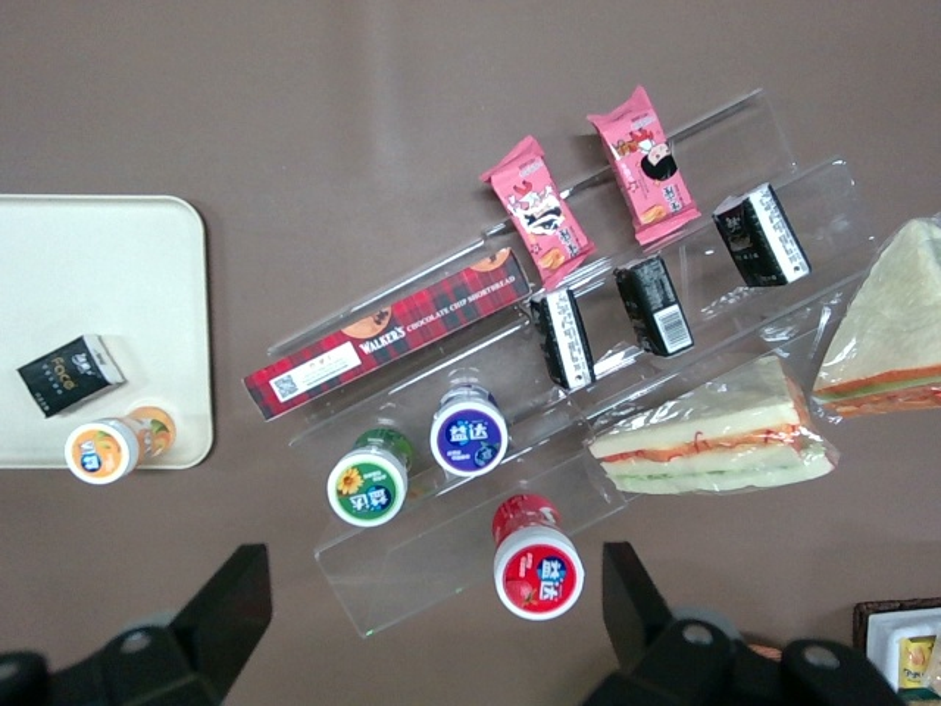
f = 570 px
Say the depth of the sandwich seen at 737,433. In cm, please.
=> Looks like 33.6cm.
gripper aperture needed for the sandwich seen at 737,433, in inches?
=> I'd put it at 2.8in.
